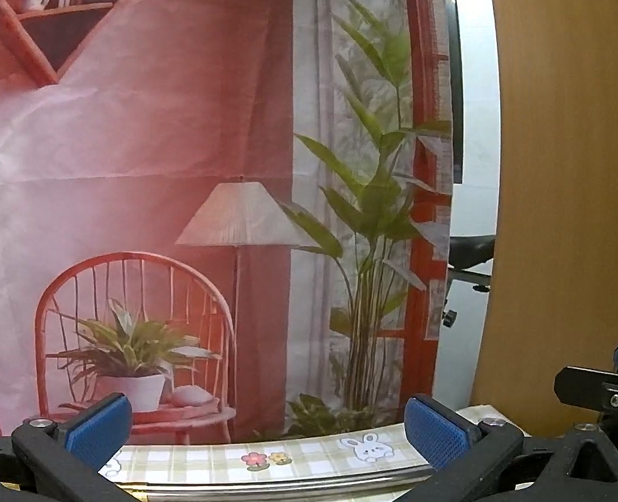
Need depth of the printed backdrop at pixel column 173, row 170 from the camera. 0.746 m
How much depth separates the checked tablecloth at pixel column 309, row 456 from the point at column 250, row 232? 0.158 m
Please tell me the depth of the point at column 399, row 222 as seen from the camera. 0.917 m
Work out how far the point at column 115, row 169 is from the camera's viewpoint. 0.710 m
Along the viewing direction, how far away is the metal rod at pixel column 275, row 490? 0.529 m
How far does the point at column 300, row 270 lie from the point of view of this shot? 0.859 m
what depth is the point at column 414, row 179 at 0.915 m
